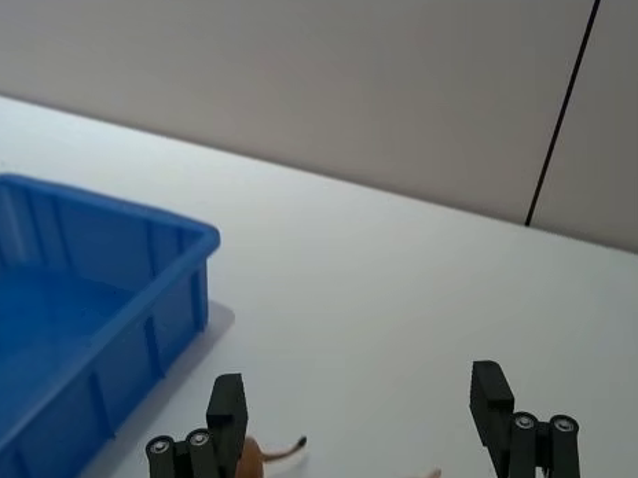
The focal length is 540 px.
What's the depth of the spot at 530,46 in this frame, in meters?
It's roughly 0.450 m from the lens.
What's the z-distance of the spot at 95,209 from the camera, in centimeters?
Close to 36.7 cm.
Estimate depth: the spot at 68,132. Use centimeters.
I'd say 62.8 cm.
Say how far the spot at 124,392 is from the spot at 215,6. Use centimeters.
Approximately 40.2 cm.
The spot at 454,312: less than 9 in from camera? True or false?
false
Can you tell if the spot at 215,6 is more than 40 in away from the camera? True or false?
false
